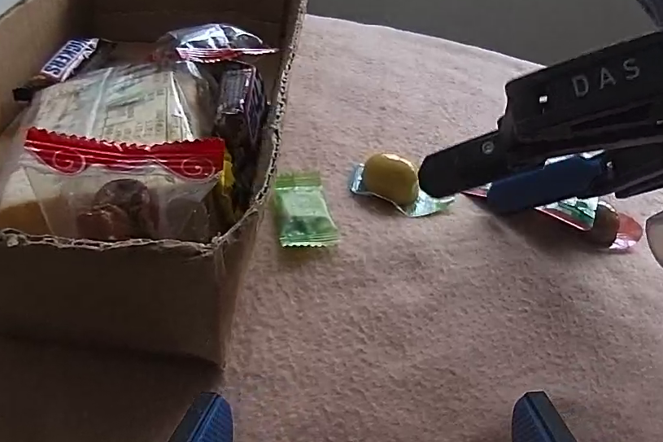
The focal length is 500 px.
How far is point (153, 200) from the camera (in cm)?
12.2
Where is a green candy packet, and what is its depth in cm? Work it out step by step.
Location: (298, 192)
Edge pixels: (276, 213), (327, 207)
Span in pixels = √((327 - 276)² + (213 - 207)²) = 51 px
Real span ≈ 2.2 cm
Distance = focal length × real span / span in pixels = 500 × 2.2 / 51 = 21.6 cm
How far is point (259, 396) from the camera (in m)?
0.158
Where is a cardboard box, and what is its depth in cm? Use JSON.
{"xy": [126, 295], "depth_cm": 12.2}
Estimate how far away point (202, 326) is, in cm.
13.8
